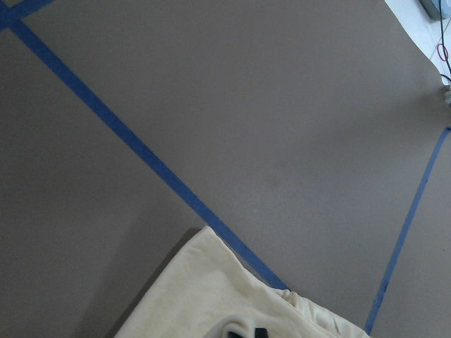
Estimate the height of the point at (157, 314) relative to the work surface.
approx. 0.0cm
